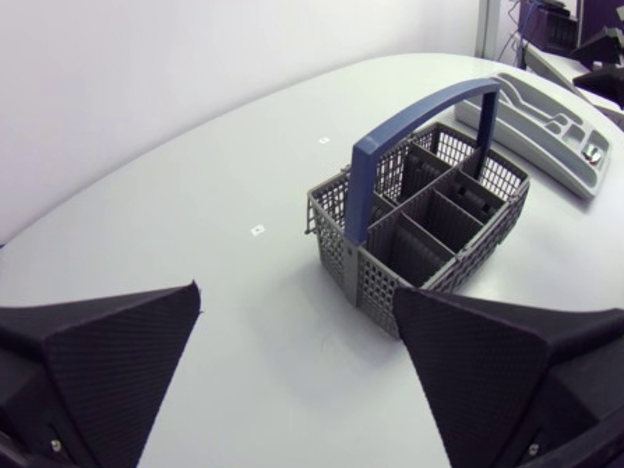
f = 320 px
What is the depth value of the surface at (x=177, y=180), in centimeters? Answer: 54.2 centimeters.
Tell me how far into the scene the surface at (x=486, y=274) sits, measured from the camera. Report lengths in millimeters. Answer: 361 millimeters.
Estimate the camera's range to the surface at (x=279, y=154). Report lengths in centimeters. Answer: 56.0 centimeters.
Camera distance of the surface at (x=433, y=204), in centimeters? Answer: 32.4 centimeters.
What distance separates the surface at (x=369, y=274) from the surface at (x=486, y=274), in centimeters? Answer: 19.0 centimeters.
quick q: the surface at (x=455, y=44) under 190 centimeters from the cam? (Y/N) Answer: Y.
